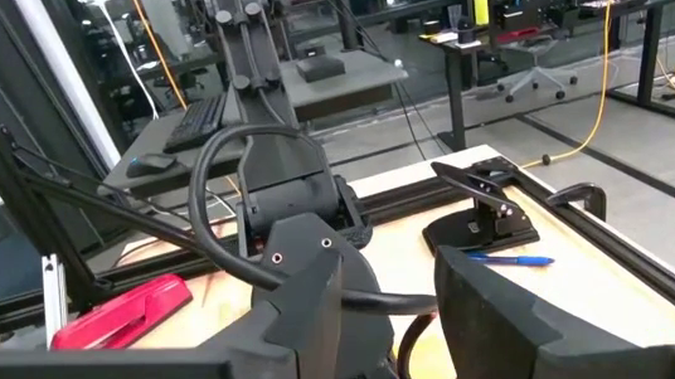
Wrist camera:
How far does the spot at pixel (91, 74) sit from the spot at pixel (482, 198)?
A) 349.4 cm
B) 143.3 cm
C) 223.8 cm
A

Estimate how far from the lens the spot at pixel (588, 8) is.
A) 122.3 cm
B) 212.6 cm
B

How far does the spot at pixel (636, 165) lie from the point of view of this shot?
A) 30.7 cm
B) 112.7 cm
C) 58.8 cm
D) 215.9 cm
D

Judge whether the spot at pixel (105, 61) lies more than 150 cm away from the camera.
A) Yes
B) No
A

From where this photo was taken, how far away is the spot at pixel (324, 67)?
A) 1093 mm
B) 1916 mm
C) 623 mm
A

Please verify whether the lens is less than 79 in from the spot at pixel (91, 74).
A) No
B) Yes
A

